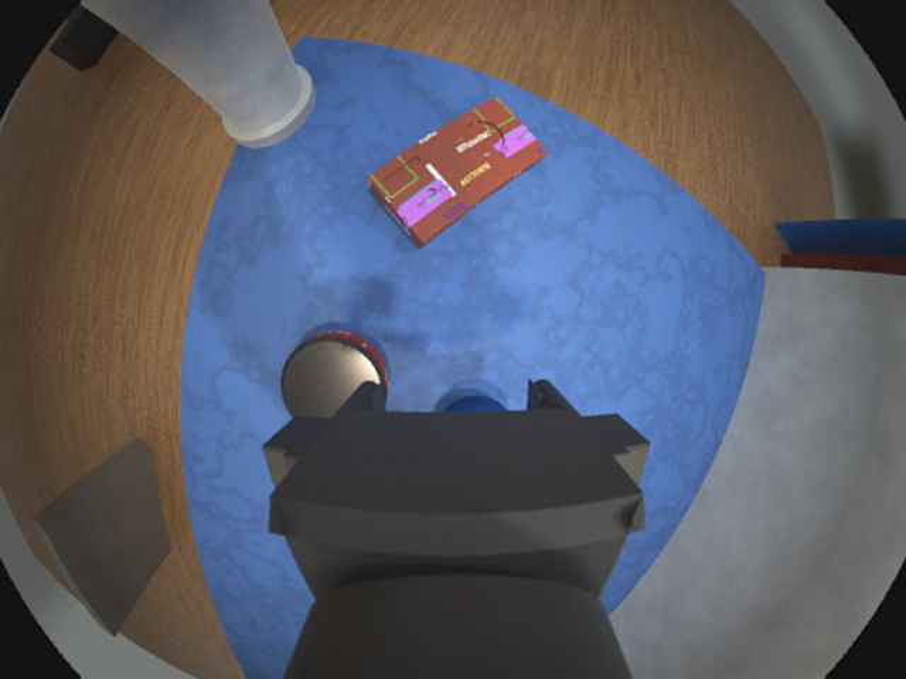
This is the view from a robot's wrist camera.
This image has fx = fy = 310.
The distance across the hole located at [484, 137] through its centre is 3.3 cm.
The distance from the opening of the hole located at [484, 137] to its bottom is 0.5 cm.
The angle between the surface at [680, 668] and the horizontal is 90°.
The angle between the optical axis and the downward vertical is 13°.
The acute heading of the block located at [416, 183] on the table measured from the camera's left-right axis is 40°.
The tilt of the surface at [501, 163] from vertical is 89°.
